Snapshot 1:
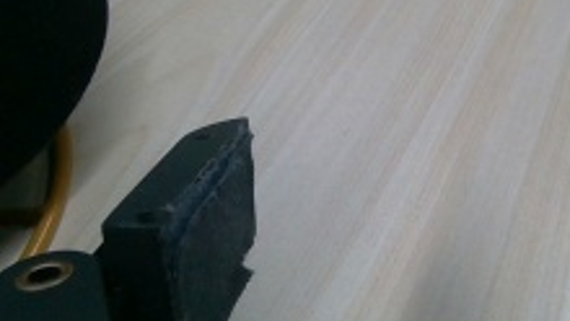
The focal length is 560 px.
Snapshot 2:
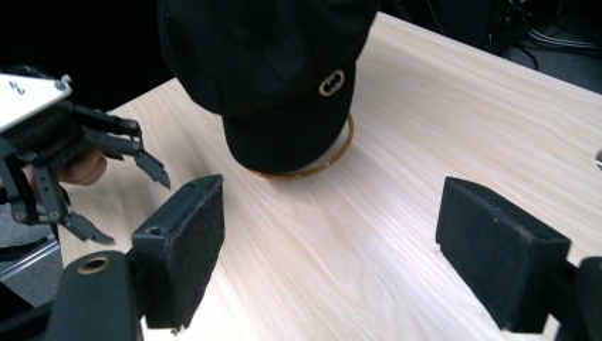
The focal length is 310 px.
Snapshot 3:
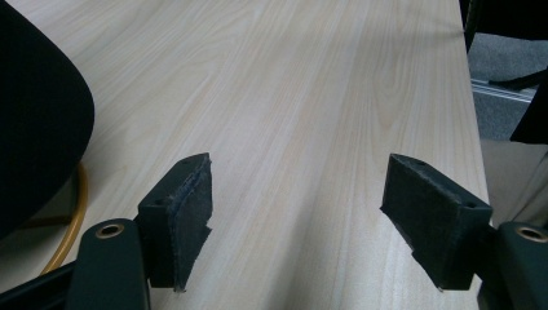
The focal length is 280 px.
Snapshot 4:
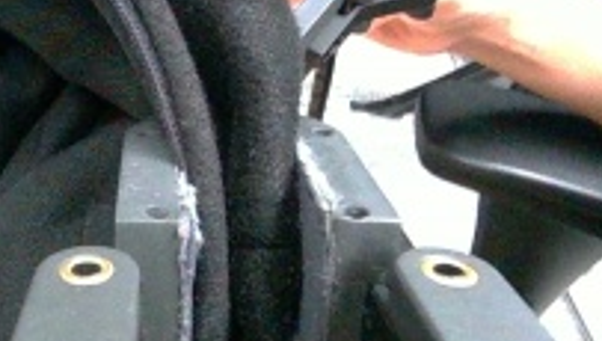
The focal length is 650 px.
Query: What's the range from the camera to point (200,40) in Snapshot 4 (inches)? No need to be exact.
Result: roughly 4 inches
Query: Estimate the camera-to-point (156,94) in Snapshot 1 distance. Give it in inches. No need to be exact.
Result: roughly 9 inches
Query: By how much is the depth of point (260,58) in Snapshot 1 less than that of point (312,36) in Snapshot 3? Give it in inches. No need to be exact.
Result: 3 inches
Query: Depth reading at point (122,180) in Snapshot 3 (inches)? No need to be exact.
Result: roughly 7 inches
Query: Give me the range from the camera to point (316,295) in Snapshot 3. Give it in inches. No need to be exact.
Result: roughly 6 inches
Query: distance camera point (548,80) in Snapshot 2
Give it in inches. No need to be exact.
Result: roughly 15 inches
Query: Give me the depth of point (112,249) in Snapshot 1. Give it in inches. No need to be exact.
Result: roughly 3 inches
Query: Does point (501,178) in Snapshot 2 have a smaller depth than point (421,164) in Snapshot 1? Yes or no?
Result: no
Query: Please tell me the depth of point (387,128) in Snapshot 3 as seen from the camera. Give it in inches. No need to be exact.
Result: roughly 9 inches
